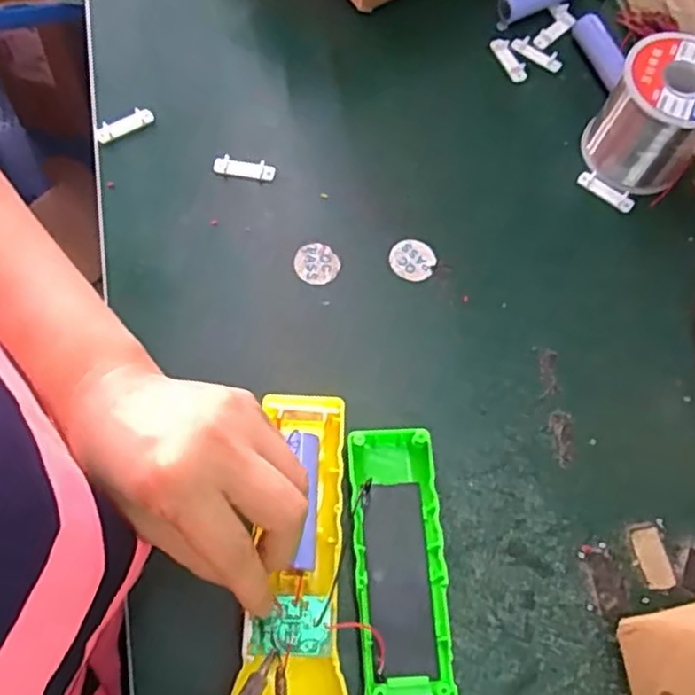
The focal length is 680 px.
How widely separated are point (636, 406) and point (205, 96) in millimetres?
327

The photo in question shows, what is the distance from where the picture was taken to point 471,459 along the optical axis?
0.363m

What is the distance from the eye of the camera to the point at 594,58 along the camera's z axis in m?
0.475

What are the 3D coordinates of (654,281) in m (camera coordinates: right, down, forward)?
(0.183, -0.039, 0.413)

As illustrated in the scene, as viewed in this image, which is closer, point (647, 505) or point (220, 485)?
point (220, 485)

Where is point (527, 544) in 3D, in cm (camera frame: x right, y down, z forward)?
(9.2, 10.1, 34.7)

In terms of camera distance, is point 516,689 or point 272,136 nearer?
point 516,689

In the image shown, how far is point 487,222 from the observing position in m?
0.424

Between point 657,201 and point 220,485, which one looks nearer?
point 220,485

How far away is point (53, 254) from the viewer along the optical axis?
0.329m

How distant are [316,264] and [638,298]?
190 millimetres

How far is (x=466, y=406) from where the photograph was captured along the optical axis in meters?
0.377

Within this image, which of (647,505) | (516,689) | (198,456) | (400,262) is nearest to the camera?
(198,456)

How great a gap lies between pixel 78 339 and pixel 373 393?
158mm

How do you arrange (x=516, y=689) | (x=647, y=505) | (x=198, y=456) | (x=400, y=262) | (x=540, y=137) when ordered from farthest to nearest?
(x=540, y=137)
(x=400, y=262)
(x=647, y=505)
(x=516, y=689)
(x=198, y=456)

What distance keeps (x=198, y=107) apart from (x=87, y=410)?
24.9 cm

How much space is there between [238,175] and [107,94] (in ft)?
0.352

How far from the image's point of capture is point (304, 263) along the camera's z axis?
1.329ft

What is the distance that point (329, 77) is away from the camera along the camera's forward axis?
1.538 feet

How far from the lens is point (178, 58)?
1.530ft

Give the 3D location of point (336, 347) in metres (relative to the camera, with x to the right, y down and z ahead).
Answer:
(-0.006, 0.000, 0.389)

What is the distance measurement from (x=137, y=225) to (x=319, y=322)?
0.406ft

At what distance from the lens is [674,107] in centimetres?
38.6
